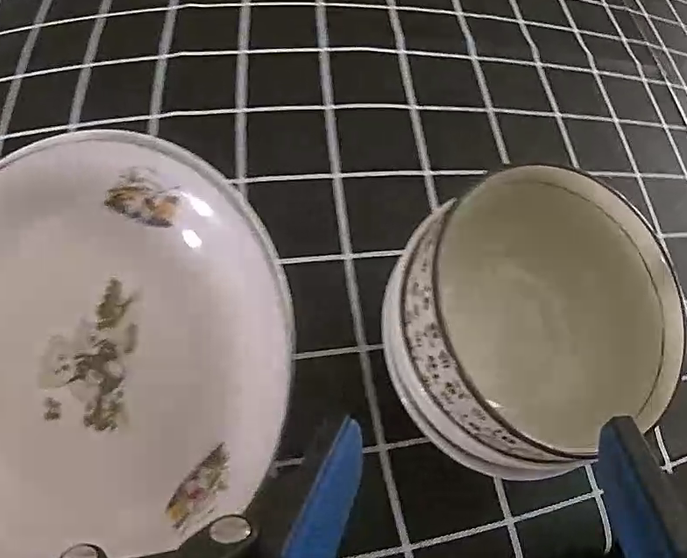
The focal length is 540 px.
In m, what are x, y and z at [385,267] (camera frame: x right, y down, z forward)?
(0.018, -0.005, 0.237)

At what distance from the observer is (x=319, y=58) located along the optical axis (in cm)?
27.9

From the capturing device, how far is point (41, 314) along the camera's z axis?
0.20 metres

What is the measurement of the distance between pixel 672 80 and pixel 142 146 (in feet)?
1.20

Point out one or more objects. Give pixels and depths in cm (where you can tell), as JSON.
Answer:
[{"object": "tablecloth", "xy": [470, 46], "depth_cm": 30.1}, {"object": "nested bowls", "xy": [540, 309]}, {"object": "stacked plates", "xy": [93, 346], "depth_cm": 19.8}]

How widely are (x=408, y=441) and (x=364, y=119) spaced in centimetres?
15.9

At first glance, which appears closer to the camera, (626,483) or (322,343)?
(626,483)

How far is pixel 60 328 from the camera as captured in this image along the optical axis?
19.7 cm

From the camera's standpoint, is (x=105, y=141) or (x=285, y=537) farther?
(x=105, y=141)

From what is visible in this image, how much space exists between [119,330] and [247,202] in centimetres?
8.0

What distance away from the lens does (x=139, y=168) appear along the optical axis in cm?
22.2

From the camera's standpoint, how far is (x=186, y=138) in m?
0.25

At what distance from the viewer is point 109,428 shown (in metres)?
0.19

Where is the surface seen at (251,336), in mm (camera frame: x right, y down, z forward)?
(-35, 22, 202)

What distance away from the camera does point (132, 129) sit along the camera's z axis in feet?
0.81

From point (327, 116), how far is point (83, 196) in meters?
0.13

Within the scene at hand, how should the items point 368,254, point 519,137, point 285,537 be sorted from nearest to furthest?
point 285,537, point 368,254, point 519,137

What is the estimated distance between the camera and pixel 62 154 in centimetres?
21.4
